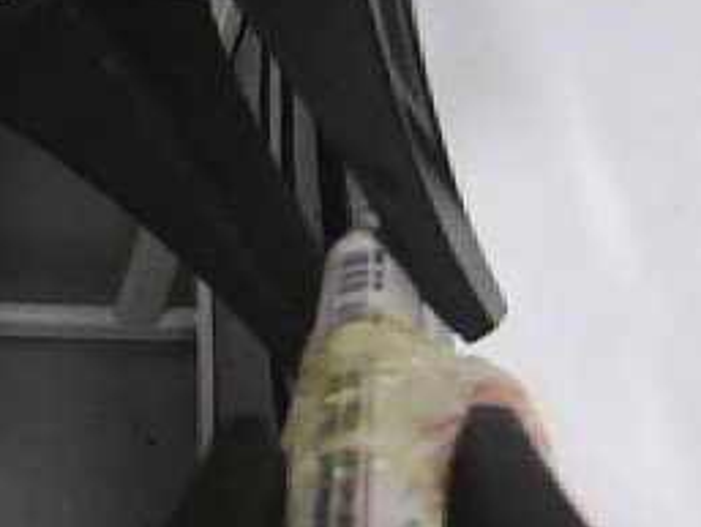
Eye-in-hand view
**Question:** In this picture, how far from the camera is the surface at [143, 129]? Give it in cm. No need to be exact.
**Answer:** Approximately 17 centimetres.

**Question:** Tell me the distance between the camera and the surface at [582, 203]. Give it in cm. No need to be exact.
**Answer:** Approximately 29 centimetres.

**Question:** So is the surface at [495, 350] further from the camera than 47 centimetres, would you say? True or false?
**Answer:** False.

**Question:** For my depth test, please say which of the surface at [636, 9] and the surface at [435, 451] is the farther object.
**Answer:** The surface at [636, 9].

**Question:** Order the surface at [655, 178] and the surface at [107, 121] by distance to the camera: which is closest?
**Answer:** The surface at [107, 121].

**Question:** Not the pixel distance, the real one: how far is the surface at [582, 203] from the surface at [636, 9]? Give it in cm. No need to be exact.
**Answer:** Approximately 5 centimetres.

